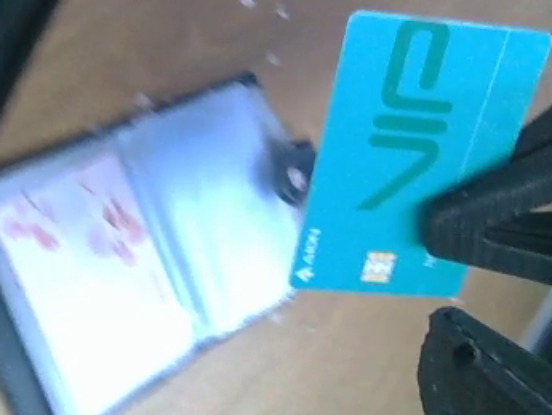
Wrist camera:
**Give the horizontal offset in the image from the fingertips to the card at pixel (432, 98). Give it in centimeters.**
Right: 6.2 centimeters.

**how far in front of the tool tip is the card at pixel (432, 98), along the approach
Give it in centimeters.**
~7.8 centimeters.

